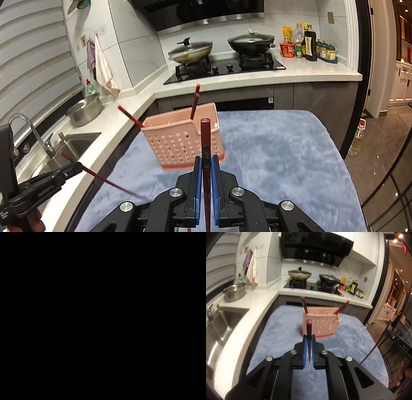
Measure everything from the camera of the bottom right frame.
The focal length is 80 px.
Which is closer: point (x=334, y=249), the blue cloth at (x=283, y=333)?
the blue cloth at (x=283, y=333)

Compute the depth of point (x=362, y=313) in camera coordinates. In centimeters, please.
~101.9 centimeters

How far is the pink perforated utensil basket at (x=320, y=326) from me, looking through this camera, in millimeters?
~353 millimeters

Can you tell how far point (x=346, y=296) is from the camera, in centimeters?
~97.9 centimeters

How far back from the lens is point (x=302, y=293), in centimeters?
~79.2 centimeters

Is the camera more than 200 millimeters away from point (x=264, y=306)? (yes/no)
yes

